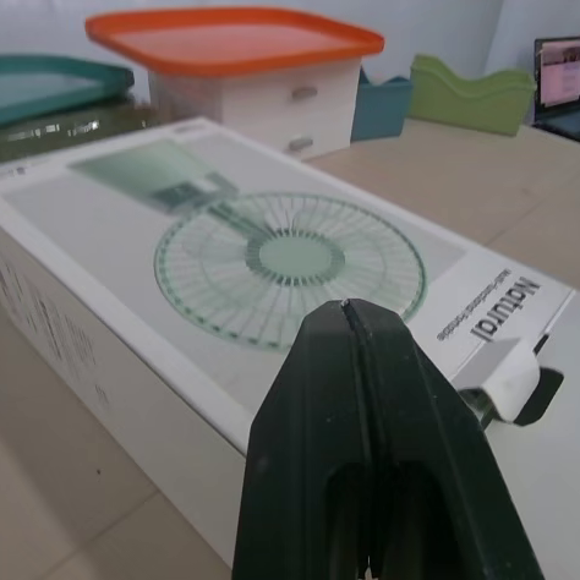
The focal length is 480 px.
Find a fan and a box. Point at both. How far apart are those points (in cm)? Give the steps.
Fan: pixel (253, 261), depth ≈ 19.6 cm
Box: pixel (162, 258), depth ≈ 19.1 cm
Offset across the image ≈ 3.6 cm
Depth offset = 19.6 − 19.1 = 0.5 cm
Distance = √(offset across the image² + depth offset²) = √(3.6² + 0.5²) = 3.6 cm
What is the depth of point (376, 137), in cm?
57.0
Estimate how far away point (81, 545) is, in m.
0.184
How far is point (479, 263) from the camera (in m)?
0.212
